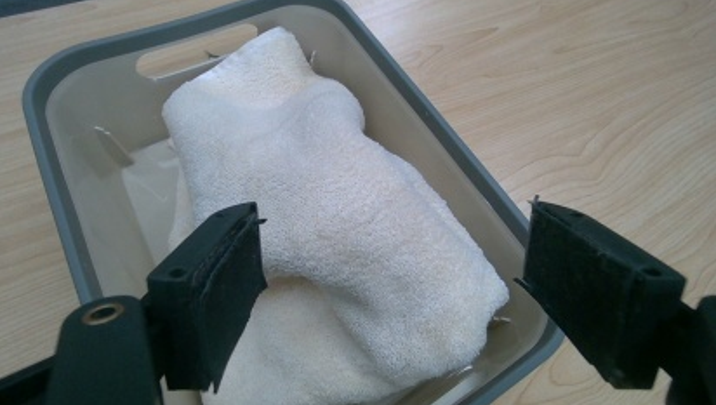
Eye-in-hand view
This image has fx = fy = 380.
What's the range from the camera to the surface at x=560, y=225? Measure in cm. The depth is 8.5 cm.
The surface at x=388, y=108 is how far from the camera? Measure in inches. It's 9.8 in away.
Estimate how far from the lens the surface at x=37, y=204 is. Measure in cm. Around 26.0 cm.
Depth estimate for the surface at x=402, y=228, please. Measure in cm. Its depth is about 15.3 cm.
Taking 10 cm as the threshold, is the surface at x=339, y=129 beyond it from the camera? Yes
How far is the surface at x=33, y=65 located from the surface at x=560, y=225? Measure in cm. Around 41.0 cm, point to point.
